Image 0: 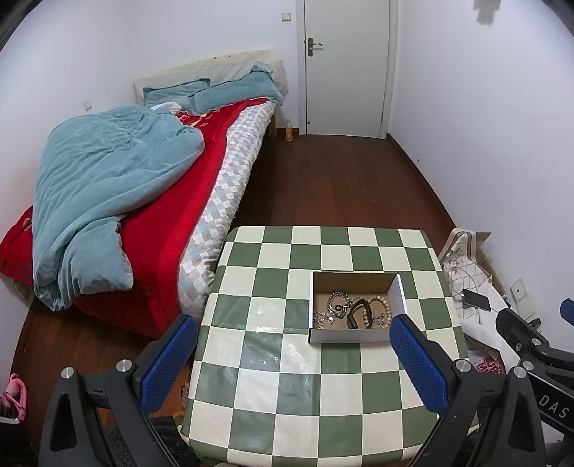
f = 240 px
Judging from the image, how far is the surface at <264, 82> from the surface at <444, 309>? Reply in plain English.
Close to 2011 mm.
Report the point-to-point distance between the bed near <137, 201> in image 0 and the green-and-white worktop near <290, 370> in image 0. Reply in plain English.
My estimate is 625 mm.
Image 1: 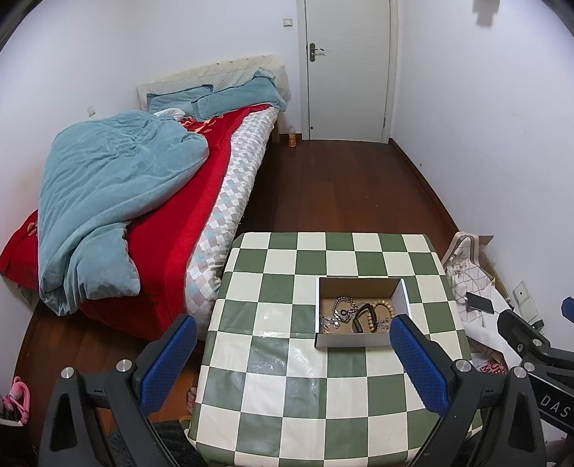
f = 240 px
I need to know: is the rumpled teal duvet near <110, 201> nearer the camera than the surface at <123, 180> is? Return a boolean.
True
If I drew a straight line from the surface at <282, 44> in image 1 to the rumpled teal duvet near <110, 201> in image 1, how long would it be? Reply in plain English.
About 1999 mm.
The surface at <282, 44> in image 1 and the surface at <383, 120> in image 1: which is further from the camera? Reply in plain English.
I'd go with the surface at <383, 120> in image 1.
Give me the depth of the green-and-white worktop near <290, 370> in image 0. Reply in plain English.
369 mm.
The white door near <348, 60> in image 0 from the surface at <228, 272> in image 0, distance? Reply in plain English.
Just about 2168 mm.
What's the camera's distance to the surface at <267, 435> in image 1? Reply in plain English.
That's 285 mm.
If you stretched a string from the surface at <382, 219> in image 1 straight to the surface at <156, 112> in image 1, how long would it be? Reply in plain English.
Estimated: 2212 mm.
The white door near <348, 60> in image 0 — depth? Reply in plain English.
It's about 1685 mm away.
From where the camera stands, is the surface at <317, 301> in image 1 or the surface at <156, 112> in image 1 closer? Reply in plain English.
It's the surface at <317, 301> in image 1.
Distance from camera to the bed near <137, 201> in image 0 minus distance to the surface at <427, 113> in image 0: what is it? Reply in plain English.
-726 mm, approximately.
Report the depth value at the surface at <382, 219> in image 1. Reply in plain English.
The surface at <382, 219> in image 1 sits about 1343 mm away.
